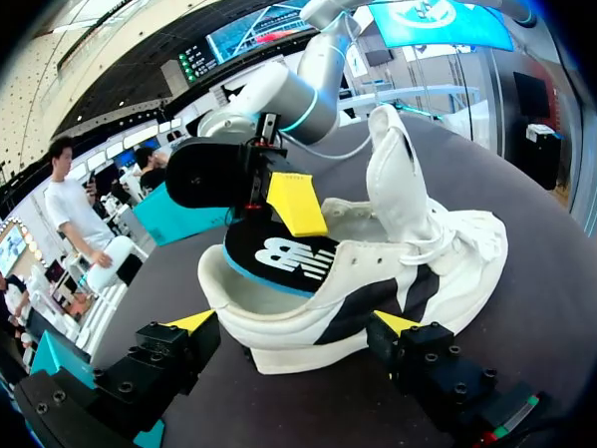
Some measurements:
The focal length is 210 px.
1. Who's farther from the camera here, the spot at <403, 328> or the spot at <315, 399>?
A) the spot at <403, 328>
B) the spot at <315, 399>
B
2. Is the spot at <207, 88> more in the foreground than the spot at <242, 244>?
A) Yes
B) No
B
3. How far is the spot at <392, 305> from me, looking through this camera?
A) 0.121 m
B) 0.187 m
A
